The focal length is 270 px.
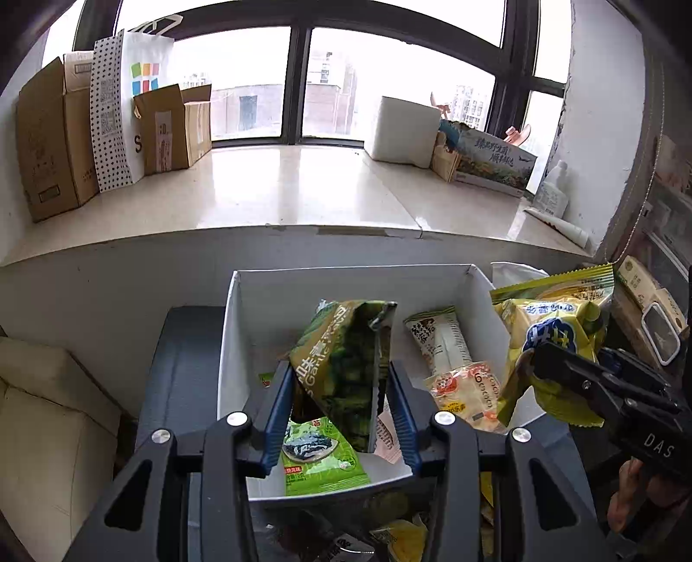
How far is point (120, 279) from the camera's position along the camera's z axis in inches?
11.71

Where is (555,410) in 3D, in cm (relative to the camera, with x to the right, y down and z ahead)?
(12.8, 6.6, 11.0)

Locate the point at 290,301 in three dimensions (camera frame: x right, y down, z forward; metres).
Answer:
(-0.055, 0.001, 0.285)

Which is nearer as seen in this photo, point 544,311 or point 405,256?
point 544,311

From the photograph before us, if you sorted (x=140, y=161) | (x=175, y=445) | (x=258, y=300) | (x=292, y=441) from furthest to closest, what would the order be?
(x=140, y=161) > (x=258, y=300) > (x=292, y=441) > (x=175, y=445)

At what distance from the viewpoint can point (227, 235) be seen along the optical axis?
29.9 centimetres

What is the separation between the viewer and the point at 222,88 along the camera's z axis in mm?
545

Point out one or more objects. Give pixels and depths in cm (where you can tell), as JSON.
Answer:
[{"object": "bright green packet", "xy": [320, 454], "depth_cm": 22.3}, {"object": "dark green pea snack bag", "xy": [346, 363], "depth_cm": 9.6}, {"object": "wide windowsill", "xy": [281, 190], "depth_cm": 39.3}, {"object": "open white box", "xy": [242, 311]}, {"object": "orange pastry packet", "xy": [467, 389], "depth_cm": 23.9}, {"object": "cream sofa", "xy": [48, 432]}]

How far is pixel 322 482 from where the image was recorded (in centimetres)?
20.2

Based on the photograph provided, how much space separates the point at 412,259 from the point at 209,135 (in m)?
0.68

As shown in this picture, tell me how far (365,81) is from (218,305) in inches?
30.15

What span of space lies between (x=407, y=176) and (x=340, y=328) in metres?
0.56

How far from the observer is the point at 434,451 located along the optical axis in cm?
6.8

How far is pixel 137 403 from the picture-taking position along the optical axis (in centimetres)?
55.8

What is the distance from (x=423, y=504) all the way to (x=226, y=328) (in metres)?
0.24

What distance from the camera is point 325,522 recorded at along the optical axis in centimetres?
18.5

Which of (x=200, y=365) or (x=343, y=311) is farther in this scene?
(x=200, y=365)

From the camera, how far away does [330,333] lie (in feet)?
0.33
